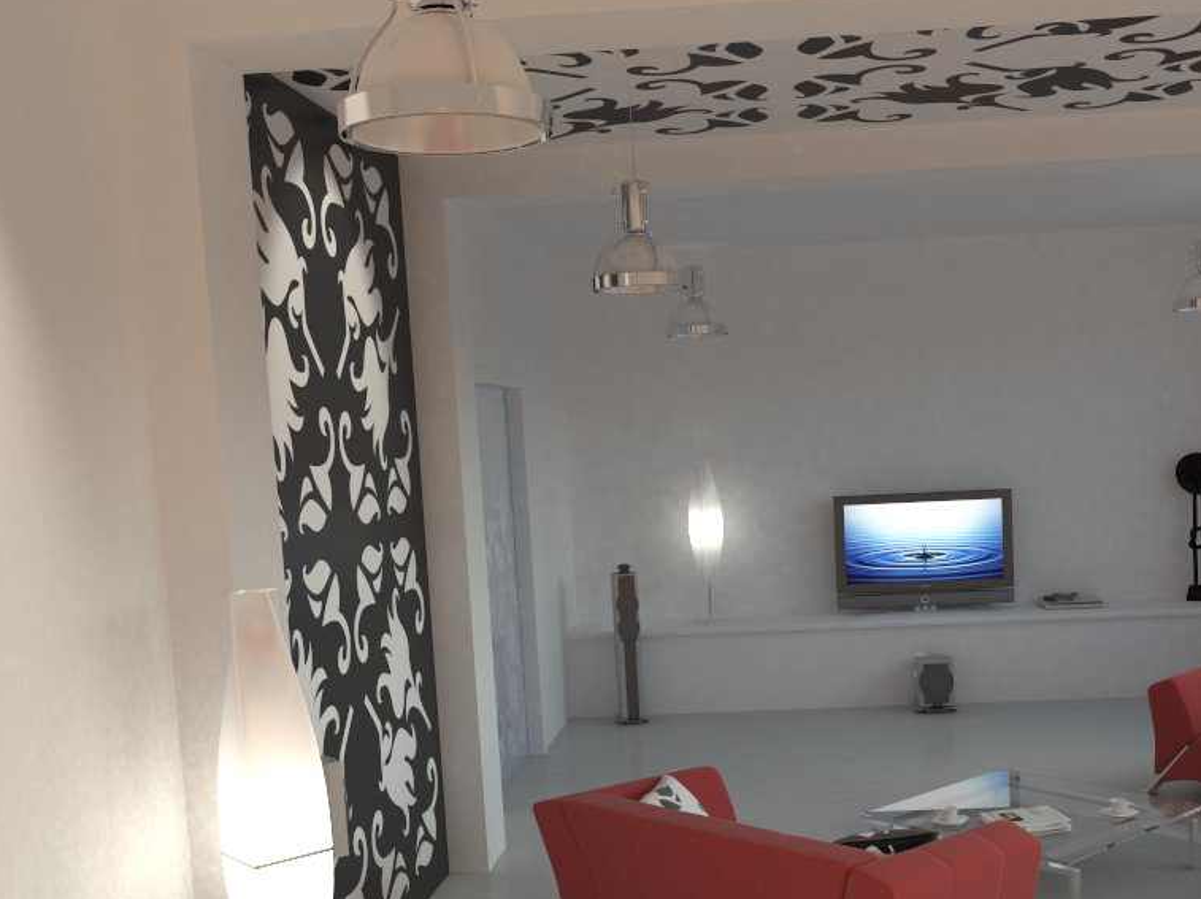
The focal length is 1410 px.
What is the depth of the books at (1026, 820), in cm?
638.7
